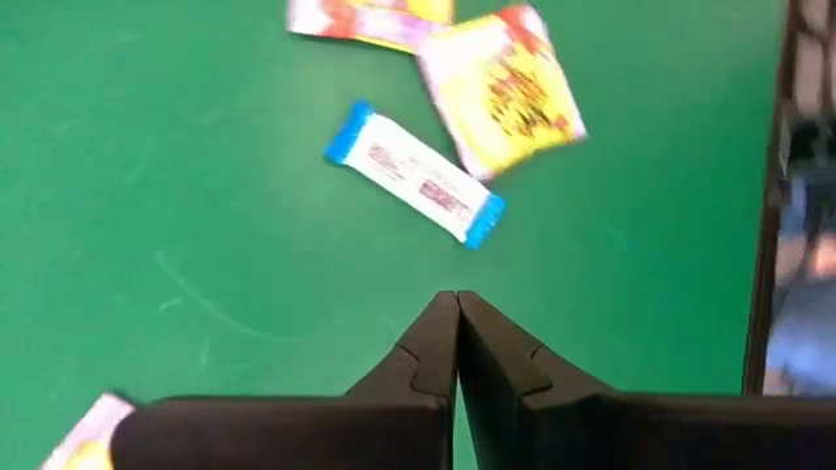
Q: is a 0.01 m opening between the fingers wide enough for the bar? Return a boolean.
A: false
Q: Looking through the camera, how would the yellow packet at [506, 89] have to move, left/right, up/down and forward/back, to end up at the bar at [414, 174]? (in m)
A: left by 0.050 m / down by 0.049 m / back by 0.015 m
